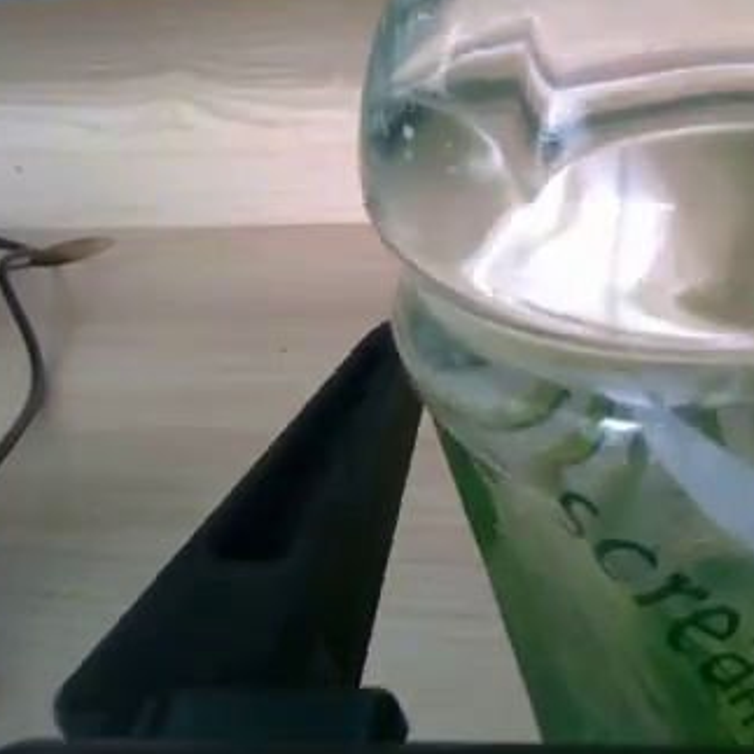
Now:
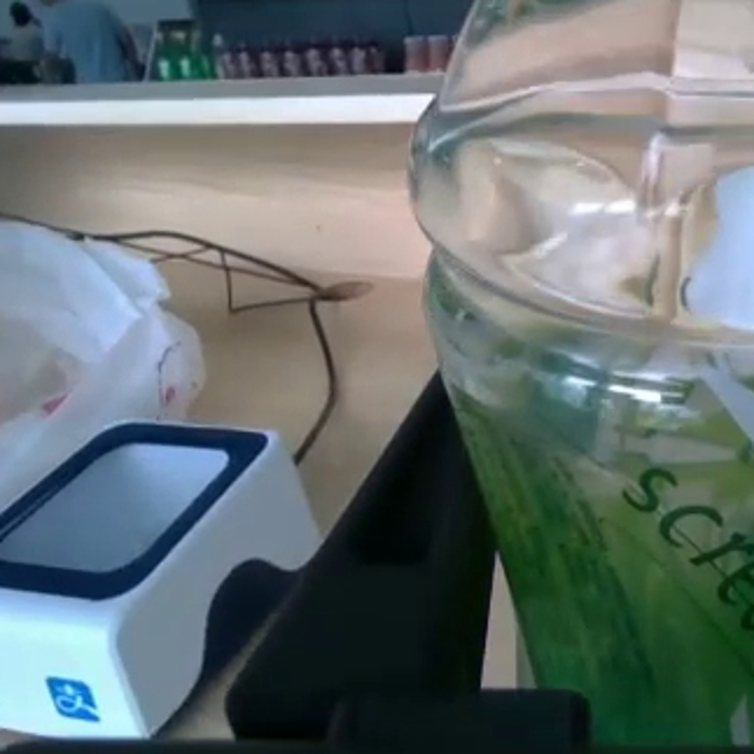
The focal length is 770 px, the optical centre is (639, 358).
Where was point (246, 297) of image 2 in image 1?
out of view
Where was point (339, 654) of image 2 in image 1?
on the gripper
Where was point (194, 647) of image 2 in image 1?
out of view
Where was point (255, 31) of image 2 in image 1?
out of view
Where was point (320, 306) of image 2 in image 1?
[23, 275]
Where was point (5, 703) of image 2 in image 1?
out of view
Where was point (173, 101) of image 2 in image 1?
out of view
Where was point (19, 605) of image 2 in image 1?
out of view
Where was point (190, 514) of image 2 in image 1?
out of view
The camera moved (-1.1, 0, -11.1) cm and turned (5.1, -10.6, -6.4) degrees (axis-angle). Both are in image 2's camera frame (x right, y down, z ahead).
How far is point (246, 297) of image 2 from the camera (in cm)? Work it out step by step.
Same point in image 1: out of view, so can't triangulate
Depth ≈ 68.5 cm
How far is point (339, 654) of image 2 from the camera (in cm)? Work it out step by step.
Same point in image 1: it moves with the camera, so can't triangulate
Depth ≈ 6.9 cm
